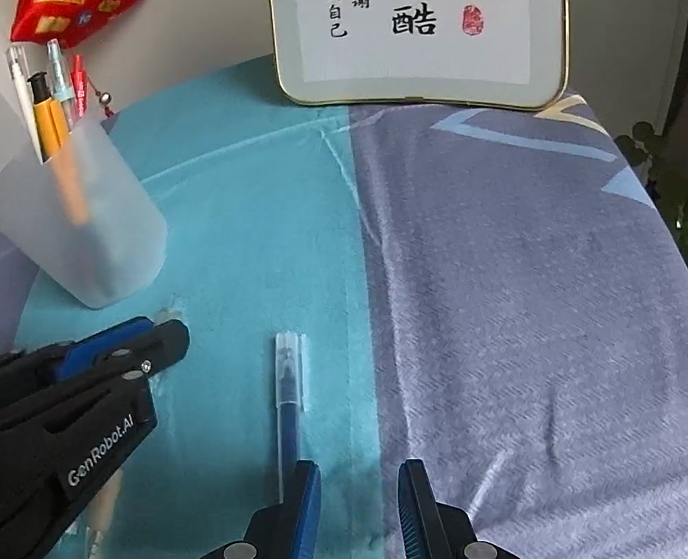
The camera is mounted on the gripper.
the blue pen located at (x=287, y=415) observed depth: 152 mm
pixel (x=133, y=514) distance from viewpoint: 140 mm
pixel (x=683, y=453) compared to pixel (x=500, y=12), nearer: pixel (x=683, y=453)
